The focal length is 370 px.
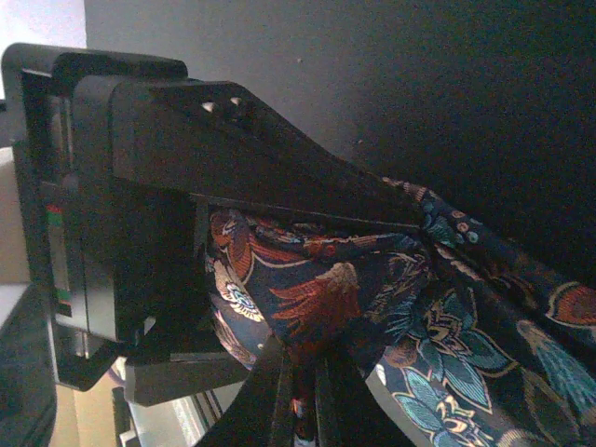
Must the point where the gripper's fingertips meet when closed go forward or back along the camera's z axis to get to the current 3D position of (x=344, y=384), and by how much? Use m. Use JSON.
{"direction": "back", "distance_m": 0.032}

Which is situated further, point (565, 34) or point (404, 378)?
point (404, 378)

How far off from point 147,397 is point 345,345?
2.76 inches

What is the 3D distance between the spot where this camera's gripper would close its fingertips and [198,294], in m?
0.04

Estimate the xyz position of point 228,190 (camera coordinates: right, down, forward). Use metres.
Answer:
(-0.015, -0.008, 0.086)

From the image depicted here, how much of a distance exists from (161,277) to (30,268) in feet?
0.11

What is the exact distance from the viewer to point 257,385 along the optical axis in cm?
6.4

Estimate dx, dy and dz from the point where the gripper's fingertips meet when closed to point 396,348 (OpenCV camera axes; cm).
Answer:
(2.9, 0.5, 1.6)

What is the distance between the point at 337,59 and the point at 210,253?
8.6 cm

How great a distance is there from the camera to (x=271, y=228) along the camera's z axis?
0.09 meters

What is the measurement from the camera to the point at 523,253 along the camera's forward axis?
8.8cm

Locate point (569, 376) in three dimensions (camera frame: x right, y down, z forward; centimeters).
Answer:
(6.1, 3.3, 7.9)

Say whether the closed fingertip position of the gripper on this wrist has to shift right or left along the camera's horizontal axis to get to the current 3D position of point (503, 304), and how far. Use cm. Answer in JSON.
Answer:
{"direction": "right", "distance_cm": 4.8}

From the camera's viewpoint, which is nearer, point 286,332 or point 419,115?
point 286,332

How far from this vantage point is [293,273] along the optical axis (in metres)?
0.08

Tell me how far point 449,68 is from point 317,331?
7.8 centimetres

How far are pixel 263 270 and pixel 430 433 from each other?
80 millimetres

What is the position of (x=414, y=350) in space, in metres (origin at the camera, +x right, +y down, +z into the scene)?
(0.036, 0.037, 0.107)

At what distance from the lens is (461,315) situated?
0.10 meters

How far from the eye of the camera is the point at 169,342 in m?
0.11

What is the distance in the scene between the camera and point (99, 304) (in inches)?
3.86

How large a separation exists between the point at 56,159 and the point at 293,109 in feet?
0.32

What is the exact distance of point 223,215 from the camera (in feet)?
0.30

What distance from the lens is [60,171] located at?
0.09 metres
